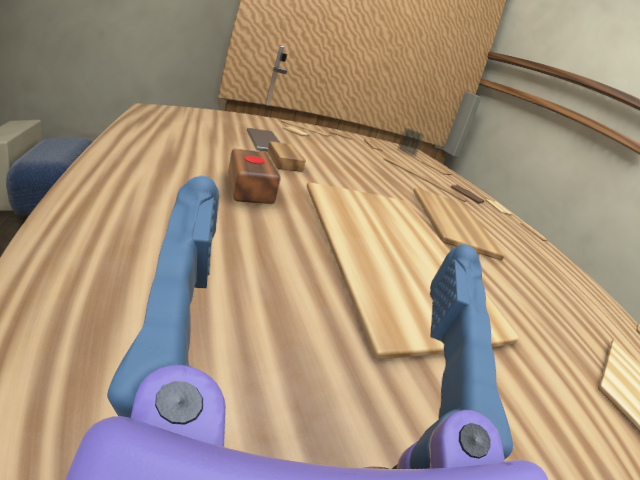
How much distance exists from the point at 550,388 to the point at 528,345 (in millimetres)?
89

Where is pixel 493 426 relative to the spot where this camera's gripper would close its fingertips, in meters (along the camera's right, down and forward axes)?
(0.036, 0.047, -0.076)

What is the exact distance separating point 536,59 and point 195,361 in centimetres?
240.2

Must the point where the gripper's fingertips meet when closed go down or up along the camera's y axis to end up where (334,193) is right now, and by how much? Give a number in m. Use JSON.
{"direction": "up", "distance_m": 0.099}

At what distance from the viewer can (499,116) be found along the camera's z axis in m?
1.868

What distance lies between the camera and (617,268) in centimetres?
113.3

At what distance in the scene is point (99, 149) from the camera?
601 millimetres

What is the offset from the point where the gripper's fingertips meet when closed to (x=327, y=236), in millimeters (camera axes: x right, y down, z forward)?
(6, -5, 384)

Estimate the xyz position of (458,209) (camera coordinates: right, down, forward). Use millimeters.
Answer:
(394, -87, 835)

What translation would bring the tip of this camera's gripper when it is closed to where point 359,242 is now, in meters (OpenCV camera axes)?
(0.059, 0.005, 0.381)

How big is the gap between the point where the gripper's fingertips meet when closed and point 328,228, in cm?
39.5

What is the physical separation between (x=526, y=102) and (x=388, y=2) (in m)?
1.105

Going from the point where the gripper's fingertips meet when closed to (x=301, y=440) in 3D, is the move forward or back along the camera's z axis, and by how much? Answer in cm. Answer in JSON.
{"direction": "forward", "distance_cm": 9.2}

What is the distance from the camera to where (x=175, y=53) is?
5.951 ft

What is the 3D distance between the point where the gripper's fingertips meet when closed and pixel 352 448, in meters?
0.206

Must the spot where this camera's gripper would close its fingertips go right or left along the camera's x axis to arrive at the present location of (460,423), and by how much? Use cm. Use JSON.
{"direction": "right", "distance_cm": 2.7}

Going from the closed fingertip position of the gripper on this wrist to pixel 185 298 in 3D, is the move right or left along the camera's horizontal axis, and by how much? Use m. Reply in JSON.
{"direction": "left", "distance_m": 0.041}

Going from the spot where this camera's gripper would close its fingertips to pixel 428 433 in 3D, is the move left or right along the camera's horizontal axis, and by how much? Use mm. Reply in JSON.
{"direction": "right", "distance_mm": 22}

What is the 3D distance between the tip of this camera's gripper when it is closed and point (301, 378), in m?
0.202

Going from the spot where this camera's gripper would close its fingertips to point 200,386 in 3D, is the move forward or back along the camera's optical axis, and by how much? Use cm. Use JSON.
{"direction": "back", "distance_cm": 8.2}
